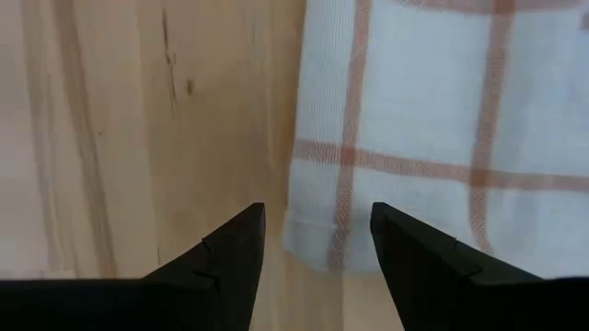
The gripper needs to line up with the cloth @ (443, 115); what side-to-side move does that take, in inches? Close to 2.1 inches to the right.
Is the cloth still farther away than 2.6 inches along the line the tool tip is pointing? No.
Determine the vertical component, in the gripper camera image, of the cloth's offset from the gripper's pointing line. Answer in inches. You need 1.3 inches up.
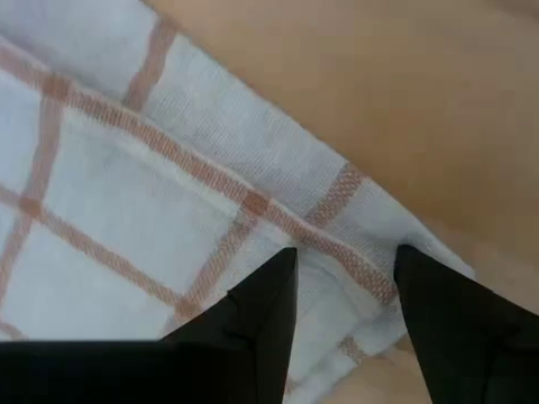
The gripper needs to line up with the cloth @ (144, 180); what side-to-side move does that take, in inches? Close to 2.5 inches to the left.
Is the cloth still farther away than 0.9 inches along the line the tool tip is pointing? No.
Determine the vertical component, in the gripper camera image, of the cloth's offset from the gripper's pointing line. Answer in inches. You need 0.9 inches up.
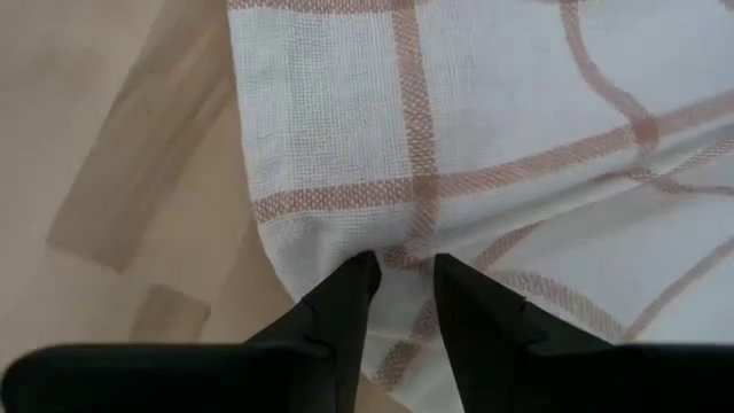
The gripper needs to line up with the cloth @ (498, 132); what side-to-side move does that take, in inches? Close to 1.1 inches to the right.
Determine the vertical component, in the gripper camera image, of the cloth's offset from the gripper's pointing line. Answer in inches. You need 1.5 inches up.
